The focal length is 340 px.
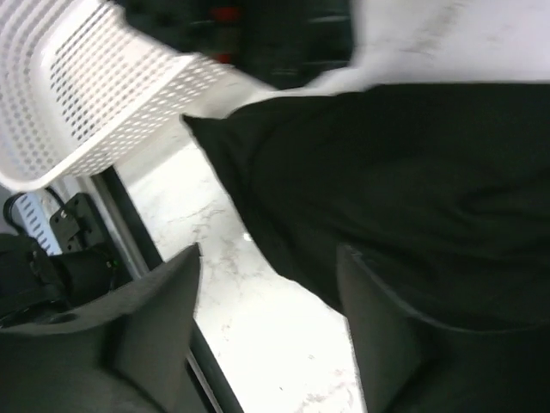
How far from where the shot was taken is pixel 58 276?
0.305 meters

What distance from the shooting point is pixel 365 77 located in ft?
0.992

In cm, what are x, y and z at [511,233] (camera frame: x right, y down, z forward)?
(16.0, 1.8, 22.3)

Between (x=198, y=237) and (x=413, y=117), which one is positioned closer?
(x=413, y=117)

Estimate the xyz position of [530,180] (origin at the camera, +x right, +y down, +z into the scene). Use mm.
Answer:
(172, -18, 222)

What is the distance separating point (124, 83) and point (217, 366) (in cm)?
33.6

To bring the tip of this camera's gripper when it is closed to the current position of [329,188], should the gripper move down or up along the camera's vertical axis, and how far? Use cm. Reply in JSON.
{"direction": "up", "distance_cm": 3.6}

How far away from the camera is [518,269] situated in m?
0.232

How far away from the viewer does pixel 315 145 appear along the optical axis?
0.295 metres

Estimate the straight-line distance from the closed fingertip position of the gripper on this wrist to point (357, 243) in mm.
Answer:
153

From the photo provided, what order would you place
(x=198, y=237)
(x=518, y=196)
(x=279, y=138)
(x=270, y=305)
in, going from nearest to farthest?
(x=518, y=196)
(x=279, y=138)
(x=270, y=305)
(x=198, y=237)

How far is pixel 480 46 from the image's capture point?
10.67 inches

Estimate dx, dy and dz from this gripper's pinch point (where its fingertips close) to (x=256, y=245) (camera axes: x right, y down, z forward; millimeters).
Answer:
(-14, 15, 169)

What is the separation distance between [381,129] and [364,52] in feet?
0.273

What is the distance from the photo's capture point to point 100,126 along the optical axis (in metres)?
0.401

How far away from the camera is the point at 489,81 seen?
26.9 cm

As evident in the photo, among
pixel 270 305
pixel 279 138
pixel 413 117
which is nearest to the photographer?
pixel 413 117

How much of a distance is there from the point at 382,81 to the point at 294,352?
26.6cm

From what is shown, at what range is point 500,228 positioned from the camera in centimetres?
22.3

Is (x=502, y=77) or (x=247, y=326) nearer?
(x=502, y=77)

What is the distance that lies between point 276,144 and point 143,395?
0.828 feet

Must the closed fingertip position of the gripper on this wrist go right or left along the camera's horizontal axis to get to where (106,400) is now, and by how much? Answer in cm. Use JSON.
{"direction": "left", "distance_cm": 3.2}

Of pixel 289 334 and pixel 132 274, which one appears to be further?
pixel 132 274

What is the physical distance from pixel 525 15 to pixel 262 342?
36.2 centimetres

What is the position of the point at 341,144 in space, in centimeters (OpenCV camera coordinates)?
(5.8, -5.3, 28.4)

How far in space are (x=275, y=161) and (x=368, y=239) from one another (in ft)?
0.355

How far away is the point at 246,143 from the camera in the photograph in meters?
0.321
